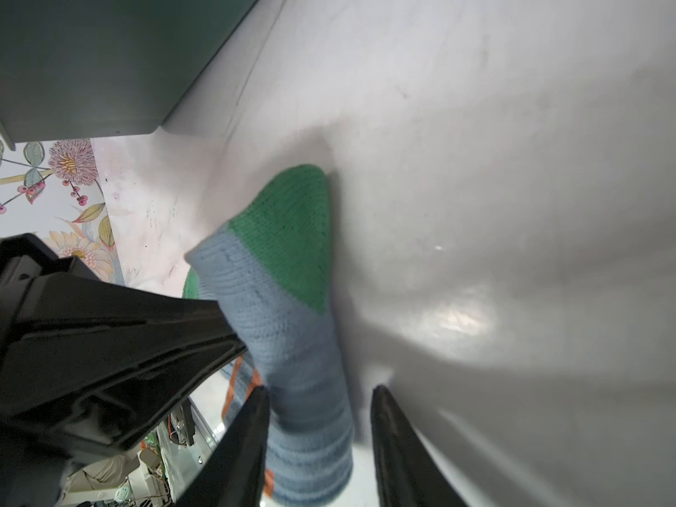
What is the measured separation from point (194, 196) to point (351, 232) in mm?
134

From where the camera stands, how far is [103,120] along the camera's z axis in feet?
0.490

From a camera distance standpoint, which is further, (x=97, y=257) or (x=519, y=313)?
(x=97, y=257)

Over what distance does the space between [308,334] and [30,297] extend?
3.79 inches

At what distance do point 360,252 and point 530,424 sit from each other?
58mm

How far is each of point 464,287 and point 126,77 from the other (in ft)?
0.506

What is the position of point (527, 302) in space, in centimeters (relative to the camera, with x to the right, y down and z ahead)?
(4.1, 1.0, 6.6)

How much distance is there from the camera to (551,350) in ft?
0.214

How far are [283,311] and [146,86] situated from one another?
0.418 feet

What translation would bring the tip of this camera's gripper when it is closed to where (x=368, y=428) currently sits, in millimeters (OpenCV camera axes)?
(20, 18, 20)

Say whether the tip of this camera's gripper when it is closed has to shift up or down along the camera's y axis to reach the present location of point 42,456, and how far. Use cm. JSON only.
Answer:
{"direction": "down", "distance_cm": 2.0}

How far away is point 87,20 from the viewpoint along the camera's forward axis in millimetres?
79

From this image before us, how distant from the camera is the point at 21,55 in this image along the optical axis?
84 mm

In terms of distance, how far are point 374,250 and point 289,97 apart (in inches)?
2.26

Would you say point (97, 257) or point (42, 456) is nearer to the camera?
point (42, 456)

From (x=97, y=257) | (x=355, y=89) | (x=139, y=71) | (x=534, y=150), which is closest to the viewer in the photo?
(x=534, y=150)

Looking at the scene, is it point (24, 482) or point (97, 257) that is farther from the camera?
point (97, 257)

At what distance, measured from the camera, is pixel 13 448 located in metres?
0.079

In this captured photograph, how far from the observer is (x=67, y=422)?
0.290 ft

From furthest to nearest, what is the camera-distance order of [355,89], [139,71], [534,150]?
[139,71]
[355,89]
[534,150]

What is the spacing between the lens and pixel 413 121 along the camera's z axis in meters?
0.069

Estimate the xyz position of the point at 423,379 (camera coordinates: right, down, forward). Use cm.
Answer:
(2.6, 3.6, 9.1)

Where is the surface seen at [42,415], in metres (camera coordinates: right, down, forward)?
(-0.090, 0.046, 0.082)

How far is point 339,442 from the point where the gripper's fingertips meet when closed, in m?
0.019

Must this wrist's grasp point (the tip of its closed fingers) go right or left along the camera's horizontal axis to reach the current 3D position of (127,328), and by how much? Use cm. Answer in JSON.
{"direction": "left", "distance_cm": 6.6}

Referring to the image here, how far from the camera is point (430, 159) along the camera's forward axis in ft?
0.227

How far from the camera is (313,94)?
0.287 ft
